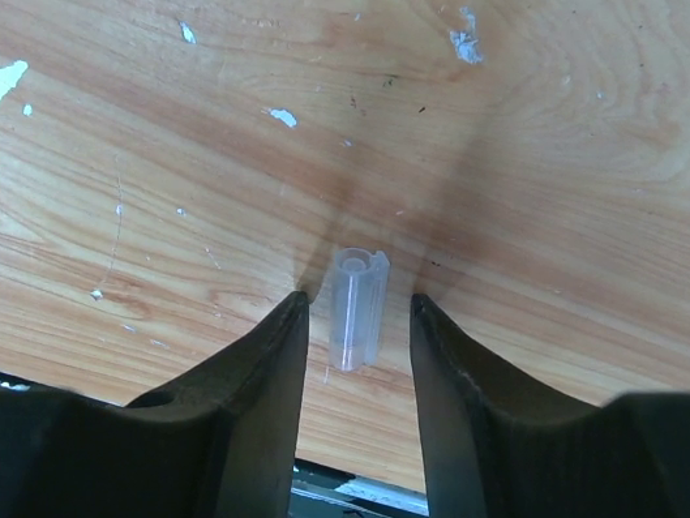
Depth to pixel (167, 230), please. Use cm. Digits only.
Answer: 14.0
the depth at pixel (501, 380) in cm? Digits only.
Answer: 8.5
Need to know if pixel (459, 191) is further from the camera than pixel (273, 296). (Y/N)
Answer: N
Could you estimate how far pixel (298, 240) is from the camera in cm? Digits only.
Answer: 13.8
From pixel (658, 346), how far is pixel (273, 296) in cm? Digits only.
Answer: 11.9
